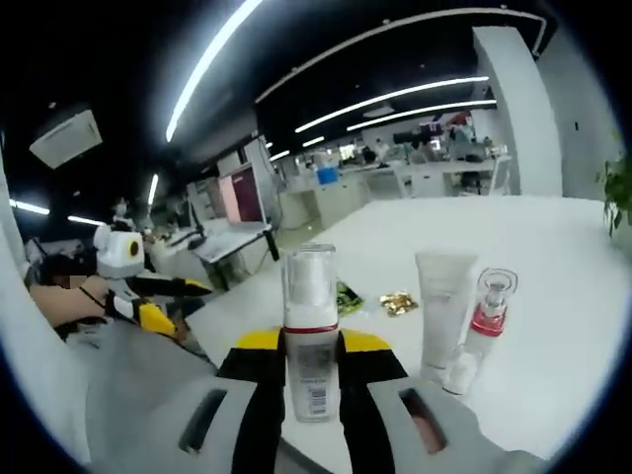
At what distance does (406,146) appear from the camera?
4520mm

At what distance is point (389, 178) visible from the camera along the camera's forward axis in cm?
193.3

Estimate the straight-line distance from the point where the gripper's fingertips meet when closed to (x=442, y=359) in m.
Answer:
0.170

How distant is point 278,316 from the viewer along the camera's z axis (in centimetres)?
45.1

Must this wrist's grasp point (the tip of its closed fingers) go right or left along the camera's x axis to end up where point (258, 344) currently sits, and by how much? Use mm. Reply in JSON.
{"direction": "left", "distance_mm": 36}

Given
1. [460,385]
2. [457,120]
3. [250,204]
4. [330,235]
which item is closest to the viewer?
[460,385]

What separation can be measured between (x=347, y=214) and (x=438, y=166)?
1.533 m

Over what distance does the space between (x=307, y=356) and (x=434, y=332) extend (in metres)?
0.160

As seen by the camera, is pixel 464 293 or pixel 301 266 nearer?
pixel 301 266

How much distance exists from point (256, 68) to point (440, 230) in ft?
10.490

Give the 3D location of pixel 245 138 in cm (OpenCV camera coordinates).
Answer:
(-20.6, -30.7, 57.4)

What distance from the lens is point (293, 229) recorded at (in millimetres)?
4015

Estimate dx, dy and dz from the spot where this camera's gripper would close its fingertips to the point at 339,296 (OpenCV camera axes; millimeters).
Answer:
(50, 77, 328)

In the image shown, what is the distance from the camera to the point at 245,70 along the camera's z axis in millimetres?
482

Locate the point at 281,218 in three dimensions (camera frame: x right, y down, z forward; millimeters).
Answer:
(-575, -369, 3973)

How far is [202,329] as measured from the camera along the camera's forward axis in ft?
1.508

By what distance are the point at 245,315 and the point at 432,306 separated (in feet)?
1.455

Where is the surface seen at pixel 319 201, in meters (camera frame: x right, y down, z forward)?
(0.116, -0.565, 3.251)

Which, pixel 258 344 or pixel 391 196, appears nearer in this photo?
pixel 258 344

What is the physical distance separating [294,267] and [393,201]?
1180 mm

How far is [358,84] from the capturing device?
3315mm

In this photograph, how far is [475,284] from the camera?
13.9 cm

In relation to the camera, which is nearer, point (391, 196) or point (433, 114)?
point (391, 196)

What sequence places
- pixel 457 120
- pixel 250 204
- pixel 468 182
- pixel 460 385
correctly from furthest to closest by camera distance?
pixel 457 120 → pixel 468 182 → pixel 250 204 → pixel 460 385

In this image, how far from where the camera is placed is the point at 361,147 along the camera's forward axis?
5.105 m

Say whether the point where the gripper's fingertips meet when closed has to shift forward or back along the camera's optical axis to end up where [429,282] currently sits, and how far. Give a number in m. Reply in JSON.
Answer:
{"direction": "forward", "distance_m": 0.042}

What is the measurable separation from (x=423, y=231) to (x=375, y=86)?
14.064ft
